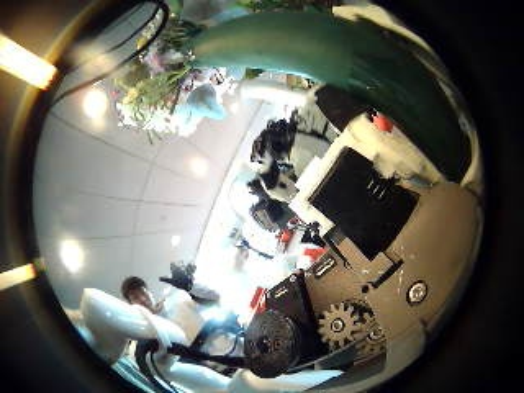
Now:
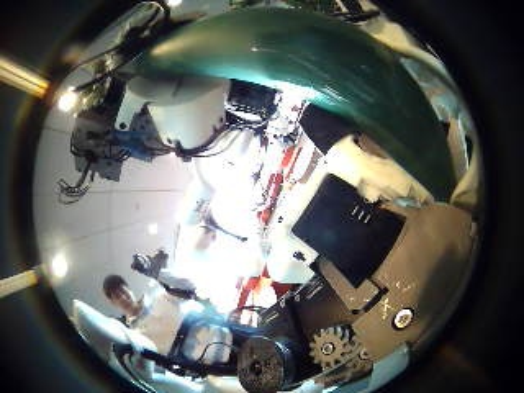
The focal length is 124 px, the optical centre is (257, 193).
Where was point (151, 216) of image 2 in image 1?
[175, 229]
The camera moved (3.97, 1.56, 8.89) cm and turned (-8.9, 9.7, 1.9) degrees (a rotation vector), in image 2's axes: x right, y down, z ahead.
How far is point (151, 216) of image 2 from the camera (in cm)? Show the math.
In image 1: (175, 229)
Lens distortion: too large to triangulate
Depth by eye ≈ 186.3 cm
